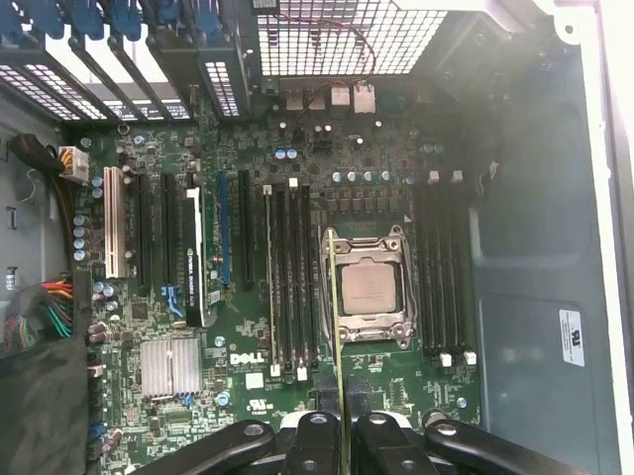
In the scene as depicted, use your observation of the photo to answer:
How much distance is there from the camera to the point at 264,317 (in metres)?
0.317

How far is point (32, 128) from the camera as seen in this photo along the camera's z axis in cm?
27.4

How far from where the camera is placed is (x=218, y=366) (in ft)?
1.021

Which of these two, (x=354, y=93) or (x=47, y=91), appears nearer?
(x=47, y=91)

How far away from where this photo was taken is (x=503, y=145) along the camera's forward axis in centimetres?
28.0

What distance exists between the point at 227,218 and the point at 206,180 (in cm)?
6.4

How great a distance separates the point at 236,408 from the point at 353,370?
0.098m

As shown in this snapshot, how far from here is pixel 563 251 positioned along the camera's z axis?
8.90 inches

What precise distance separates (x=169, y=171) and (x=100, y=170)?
54 mm

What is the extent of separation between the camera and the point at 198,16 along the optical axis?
8.02 inches

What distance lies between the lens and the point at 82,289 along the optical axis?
293mm

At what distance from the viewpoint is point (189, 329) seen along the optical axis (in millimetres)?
310

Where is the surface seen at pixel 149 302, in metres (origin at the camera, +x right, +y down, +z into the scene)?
(-0.132, 0.047, 0.310)

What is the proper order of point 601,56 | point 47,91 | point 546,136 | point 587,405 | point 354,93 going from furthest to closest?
point 354,93 → point 47,91 → point 546,136 → point 587,405 → point 601,56

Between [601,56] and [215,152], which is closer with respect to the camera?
[601,56]

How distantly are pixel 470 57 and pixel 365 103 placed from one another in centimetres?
8.4

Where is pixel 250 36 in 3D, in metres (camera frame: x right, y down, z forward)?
(-0.040, -0.127, 0.239)

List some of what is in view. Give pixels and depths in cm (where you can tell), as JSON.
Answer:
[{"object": "ram", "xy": [337, 317]}, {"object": "socket", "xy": [369, 287], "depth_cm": 31.7}]
